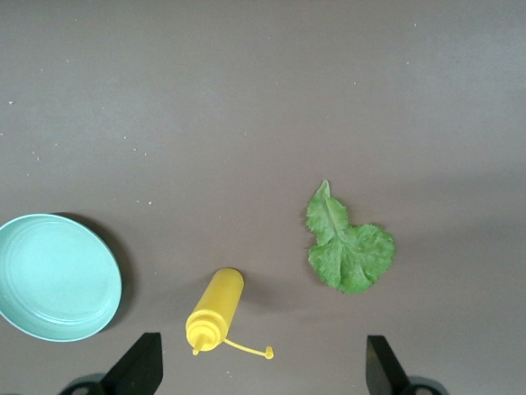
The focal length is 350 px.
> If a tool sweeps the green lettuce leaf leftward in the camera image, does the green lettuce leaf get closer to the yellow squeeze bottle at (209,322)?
yes
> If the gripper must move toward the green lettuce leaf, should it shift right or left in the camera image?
right
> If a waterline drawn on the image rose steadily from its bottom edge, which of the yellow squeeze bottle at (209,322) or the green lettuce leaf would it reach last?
the green lettuce leaf
